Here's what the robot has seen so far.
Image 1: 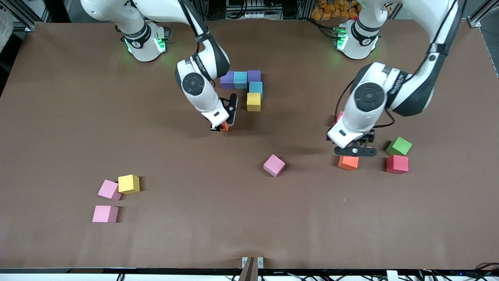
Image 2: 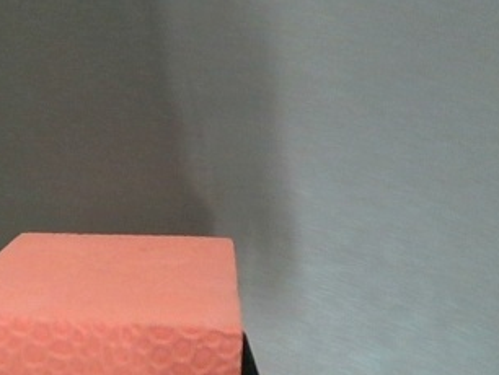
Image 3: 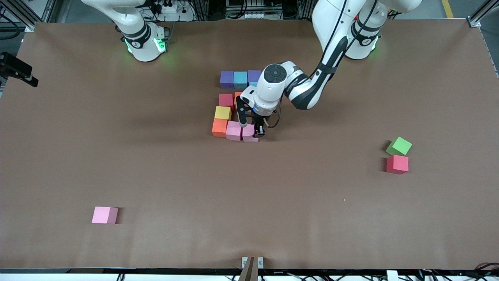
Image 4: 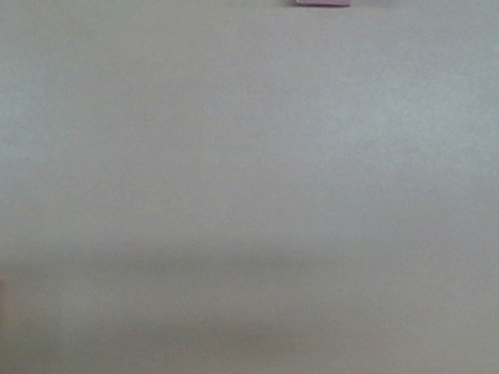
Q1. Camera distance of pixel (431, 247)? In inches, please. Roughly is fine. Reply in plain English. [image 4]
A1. Roughly 24 in from the viewpoint.

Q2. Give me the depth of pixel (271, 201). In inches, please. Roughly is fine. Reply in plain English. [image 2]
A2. Approximately 8 in.

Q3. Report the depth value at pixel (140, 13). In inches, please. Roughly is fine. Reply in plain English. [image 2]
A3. 7 in, roughly.

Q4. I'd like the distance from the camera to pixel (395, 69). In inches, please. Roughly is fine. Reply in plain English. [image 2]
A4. Close to 8 in.

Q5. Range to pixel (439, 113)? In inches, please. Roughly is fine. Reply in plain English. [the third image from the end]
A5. Close to 8 in.

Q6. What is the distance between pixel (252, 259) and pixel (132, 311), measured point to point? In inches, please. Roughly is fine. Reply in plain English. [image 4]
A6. It comes to 6 in.

